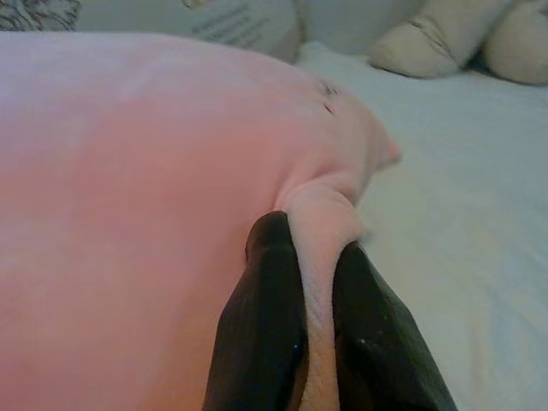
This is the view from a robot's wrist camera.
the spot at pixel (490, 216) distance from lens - 18 in.
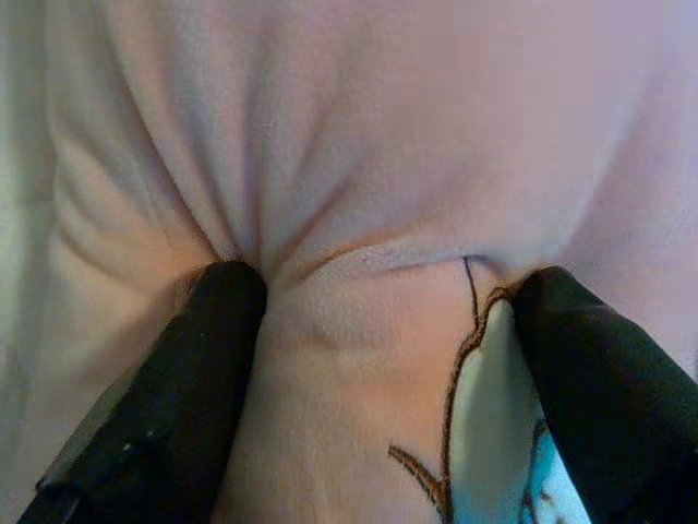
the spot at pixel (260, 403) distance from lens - 3 in.
